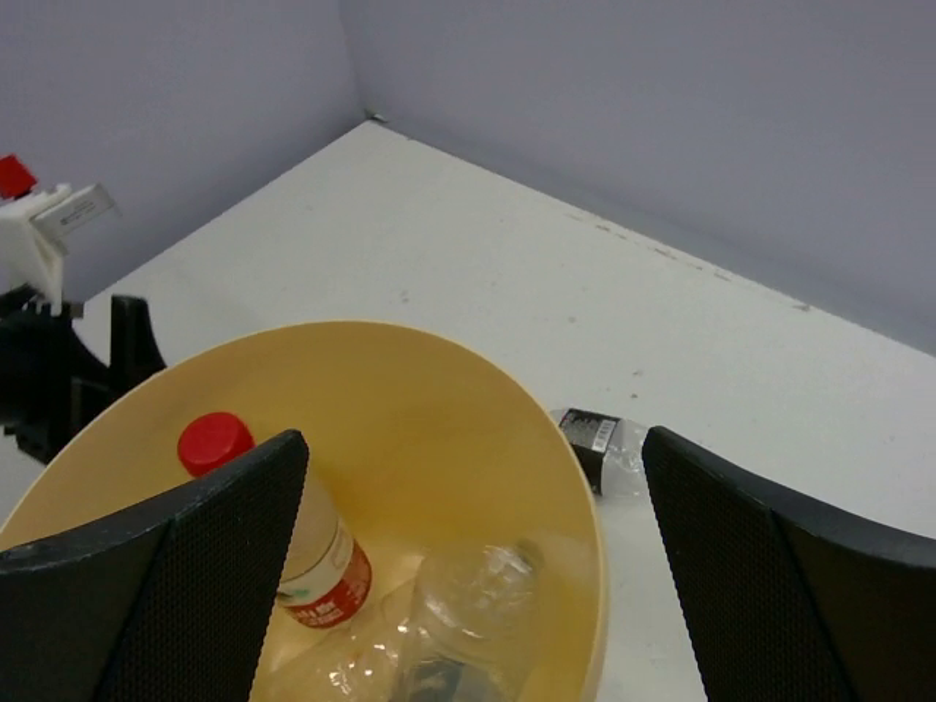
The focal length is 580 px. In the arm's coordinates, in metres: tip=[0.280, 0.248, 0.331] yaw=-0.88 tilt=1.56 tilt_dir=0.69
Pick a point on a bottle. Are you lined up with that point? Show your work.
Bottle: at (606, 442)
Spot straight below the gripper: (501, 645)
Error right in the image ~ 0.082 m
Error up in the image ~ 0.148 m
Image right, in the arm's axes = (cos(yaw), sin(yaw)) = (cos(-0.88), sin(-0.88)) = (0.637, -0.771)
Image up, in the arm's axes = (-sin(yaw), cos(yaw)) = (0.771, 0.637)
Move = error right * image right + error up * image up = 0.082 * (0.637, -0.771) + 0.148 * (0.771, 0.637) = (0.166, 0.031) m
Goal = tip + move = (0.280, 0.248) + (0.166, 0.031) = (0.446, 0.279) m
Distance to move = sqrt(0.166**2 + 0.031**2) = 0.169 m
Lined up (within 0.02 m)? 0.169 >= 0.02, so no
